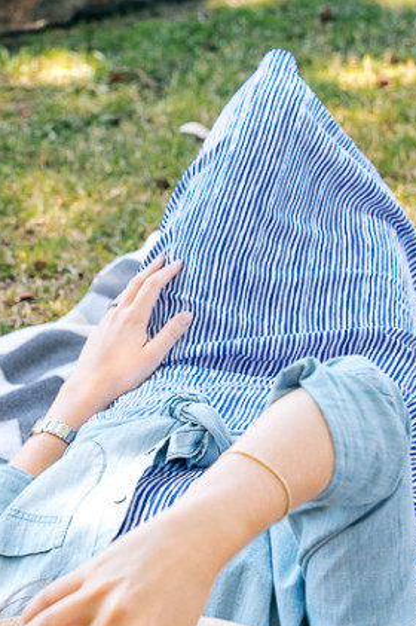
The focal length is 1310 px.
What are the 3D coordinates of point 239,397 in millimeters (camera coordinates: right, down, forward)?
(53, 141, 2168)

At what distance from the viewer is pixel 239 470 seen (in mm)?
1464

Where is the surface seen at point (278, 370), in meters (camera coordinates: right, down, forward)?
(0.12, 0.10, 2.32)

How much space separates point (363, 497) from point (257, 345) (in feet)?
2.56

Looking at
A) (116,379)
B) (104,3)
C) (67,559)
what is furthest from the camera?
(104,3)

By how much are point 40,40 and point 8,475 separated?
2.96 m

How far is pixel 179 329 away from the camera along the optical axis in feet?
7.82

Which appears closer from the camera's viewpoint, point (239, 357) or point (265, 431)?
point (265, 431)

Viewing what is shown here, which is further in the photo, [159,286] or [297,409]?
[159,286]

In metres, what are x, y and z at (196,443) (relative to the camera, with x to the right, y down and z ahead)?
(-0.02, 0.19, 1.91)

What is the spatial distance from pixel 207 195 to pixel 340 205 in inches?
10.3

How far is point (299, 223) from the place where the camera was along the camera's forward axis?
2.46 meters

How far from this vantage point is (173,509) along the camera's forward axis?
1.39 meters

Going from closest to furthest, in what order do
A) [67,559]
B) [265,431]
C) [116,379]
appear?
[265,431]
[67,559]
[116,379]

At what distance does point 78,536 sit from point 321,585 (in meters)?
0.38

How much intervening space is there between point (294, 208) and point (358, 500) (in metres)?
0.99

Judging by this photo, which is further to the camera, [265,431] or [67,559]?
[67,559]

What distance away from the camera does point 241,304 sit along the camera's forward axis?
7.89 feet

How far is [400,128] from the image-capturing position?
4.24m

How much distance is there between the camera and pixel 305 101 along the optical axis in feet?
8.29

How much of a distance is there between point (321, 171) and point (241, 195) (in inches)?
6.7

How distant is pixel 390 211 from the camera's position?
2.62 m

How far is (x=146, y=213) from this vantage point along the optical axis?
3.77m
